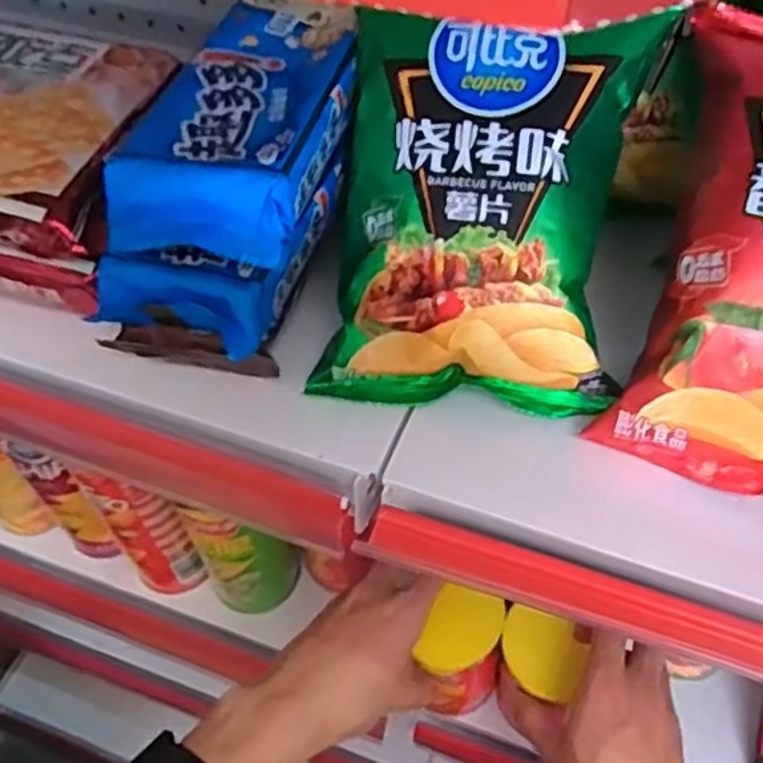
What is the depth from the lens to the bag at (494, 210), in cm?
33.2
